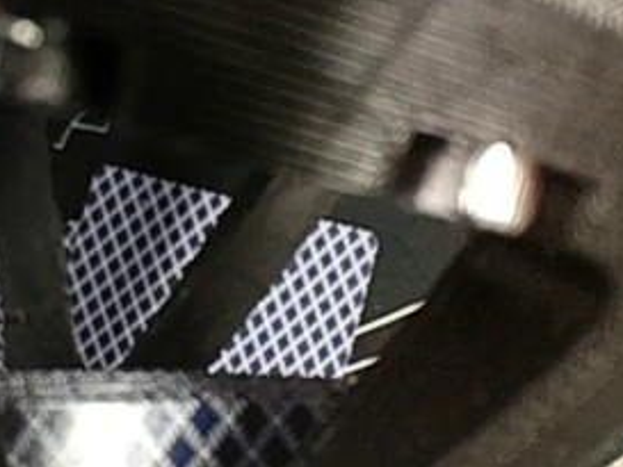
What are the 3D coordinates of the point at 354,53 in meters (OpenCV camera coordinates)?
(0.002, -0.008, 0.033)

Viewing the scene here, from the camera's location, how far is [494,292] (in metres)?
0.045

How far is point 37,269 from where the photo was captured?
0.099 meters

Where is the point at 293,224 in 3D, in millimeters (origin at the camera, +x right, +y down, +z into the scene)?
(-3, -1, 114)

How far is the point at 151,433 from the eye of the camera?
60 millimetres

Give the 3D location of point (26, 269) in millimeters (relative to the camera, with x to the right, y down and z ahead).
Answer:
(-38, 5, 98)

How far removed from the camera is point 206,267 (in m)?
0.112

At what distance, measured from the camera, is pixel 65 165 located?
6.48 inches

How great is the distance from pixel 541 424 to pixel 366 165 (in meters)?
0.019

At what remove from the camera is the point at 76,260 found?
159mm

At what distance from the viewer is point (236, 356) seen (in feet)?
0.515

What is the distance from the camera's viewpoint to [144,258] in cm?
15.9

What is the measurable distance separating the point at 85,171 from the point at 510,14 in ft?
0.481

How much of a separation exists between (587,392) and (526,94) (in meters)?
0.018

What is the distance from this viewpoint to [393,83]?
3.4cm
